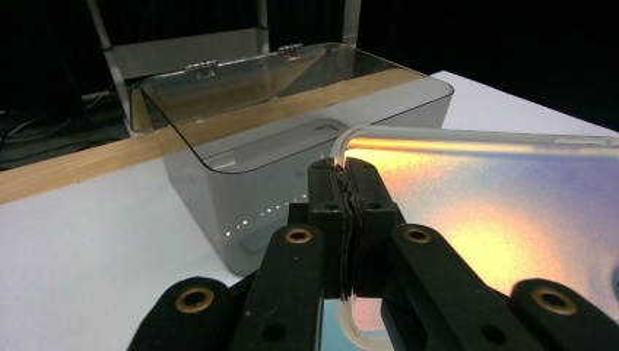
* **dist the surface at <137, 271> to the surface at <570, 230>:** 10.1 inches
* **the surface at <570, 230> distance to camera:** 4.1 inches
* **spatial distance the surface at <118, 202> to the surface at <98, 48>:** 58.0 inches
